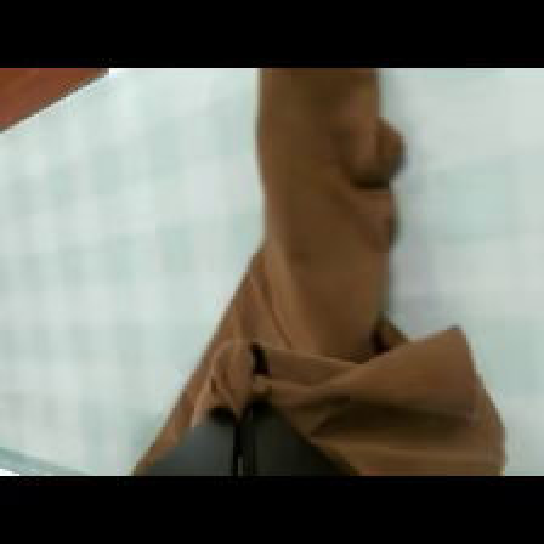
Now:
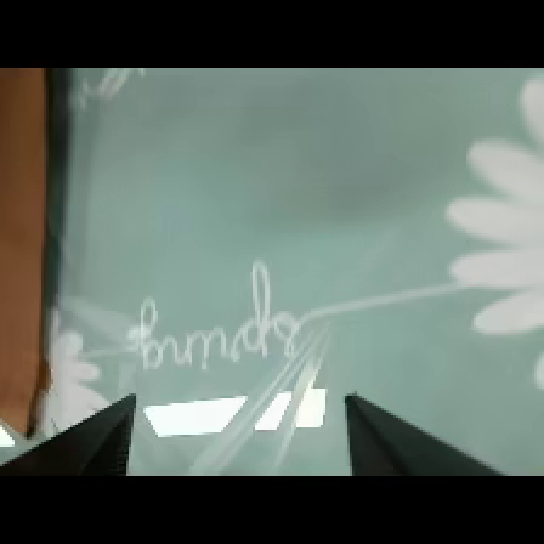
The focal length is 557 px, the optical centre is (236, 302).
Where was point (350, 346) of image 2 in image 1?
out of view
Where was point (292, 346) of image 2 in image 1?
out of view
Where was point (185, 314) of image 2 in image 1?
out of view
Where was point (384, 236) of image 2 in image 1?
out of view
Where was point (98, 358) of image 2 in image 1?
out of view
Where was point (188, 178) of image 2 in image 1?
out of view
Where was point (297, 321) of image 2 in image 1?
out of view
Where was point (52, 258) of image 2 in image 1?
out of view
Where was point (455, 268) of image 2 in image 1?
out of view
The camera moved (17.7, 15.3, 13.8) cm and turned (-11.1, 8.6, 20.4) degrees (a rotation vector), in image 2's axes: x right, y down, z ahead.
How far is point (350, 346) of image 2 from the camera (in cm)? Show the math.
Match in image 1: out of view, so can't triangulate
Depth by eye ≈ 23.1 cm
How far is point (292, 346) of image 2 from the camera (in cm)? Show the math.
Match in image 1: out of view, so can't triangulate
Depth by eye ≈ 24.4 cm
